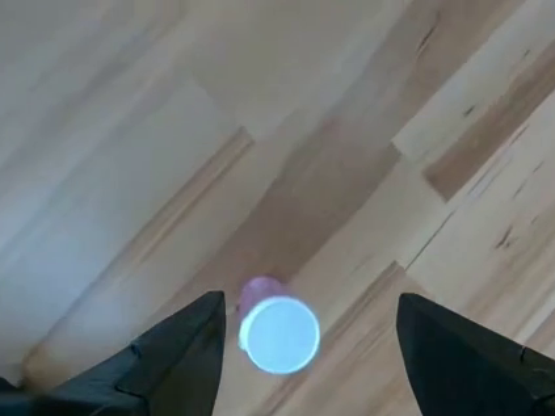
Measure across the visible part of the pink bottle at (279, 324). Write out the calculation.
Physical size: about 3.0 cm
Endpoints: (240, 324), (318, 324)
Size in pixels = 318 - 240 = 78 px
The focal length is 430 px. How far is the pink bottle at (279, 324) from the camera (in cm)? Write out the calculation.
Depth = focal length * physical size / size in pixels = 430 * 3.0 / 78 = 16.5 cm
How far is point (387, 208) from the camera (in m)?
0.22
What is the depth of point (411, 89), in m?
0.21
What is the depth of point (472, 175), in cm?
22.6
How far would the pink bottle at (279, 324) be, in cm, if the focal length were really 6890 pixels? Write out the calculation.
Depth = focal length * physical size / size in pixels = 6890 * 3.0 / 78 = 265.0 cm
